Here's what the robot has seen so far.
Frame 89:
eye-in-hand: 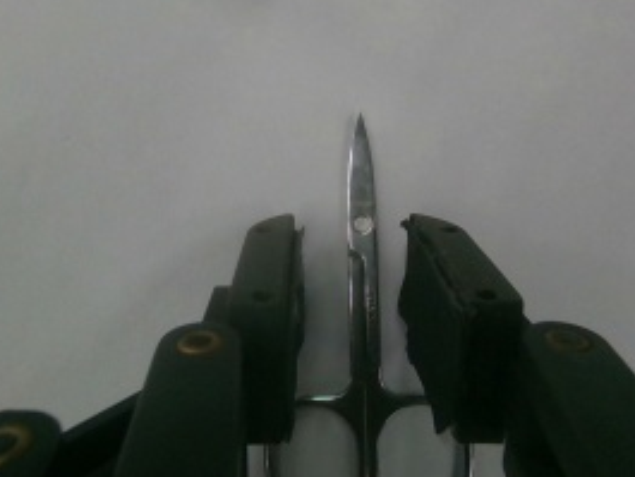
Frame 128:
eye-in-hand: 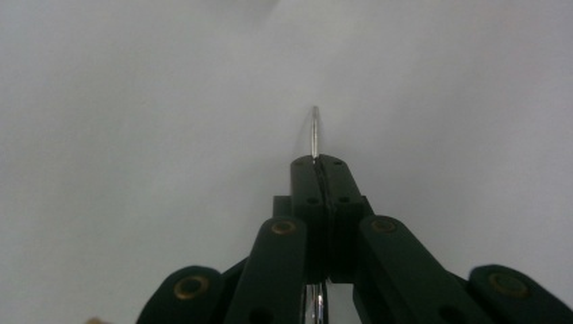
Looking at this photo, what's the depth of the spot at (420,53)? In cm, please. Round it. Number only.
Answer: 12
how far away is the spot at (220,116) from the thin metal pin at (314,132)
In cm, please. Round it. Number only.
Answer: 4
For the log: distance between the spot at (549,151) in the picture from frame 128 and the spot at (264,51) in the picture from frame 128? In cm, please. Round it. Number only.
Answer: 13
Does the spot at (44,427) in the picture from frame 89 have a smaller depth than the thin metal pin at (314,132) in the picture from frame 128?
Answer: Yes
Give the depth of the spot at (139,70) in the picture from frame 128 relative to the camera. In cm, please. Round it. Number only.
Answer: 12
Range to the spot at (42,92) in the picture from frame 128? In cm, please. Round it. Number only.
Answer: 12
